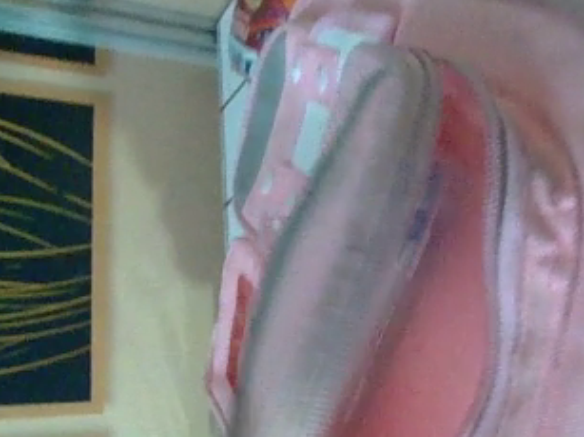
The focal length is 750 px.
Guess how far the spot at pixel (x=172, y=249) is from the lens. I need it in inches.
Looks like 31.6 in.
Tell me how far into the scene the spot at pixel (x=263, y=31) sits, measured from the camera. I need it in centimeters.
It's roughly 58.7 cm from the lens.
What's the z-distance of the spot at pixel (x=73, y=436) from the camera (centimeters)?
About 71.9 cm.
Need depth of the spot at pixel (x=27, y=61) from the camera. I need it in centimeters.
About 80.5 cm from the camera.
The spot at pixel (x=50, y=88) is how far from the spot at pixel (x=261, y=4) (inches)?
12.3 in
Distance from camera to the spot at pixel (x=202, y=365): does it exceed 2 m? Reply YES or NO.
NO
